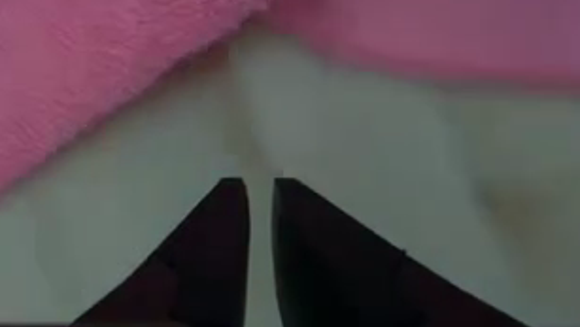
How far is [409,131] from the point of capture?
16.7 centimetres

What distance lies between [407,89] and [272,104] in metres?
0.036

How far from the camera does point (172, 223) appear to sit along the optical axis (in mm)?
170

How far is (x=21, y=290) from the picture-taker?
0.172 m

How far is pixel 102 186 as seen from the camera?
171mm

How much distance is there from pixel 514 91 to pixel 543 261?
0.043m

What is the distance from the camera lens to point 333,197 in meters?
0.168

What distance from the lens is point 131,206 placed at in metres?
0.170

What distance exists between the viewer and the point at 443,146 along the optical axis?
0.166 metres

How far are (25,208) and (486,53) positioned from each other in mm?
134

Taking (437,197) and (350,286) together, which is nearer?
(350,286)

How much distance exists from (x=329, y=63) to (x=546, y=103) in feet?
0.183

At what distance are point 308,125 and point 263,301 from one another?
0.049 metres

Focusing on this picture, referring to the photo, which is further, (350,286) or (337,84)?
(337,84)

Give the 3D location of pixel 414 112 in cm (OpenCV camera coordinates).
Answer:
(3.2, -1.4, 16.6)

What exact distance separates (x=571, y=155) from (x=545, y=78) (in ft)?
0.069

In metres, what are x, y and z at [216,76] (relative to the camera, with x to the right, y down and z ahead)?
(-0.021, -0.024, 0.169)

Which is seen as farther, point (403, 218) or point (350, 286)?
point (403, 218)

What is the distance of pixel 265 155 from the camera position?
6.63 inches

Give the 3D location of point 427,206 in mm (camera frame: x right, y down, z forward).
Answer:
(35, 11, 166)

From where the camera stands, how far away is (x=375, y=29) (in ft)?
0.533
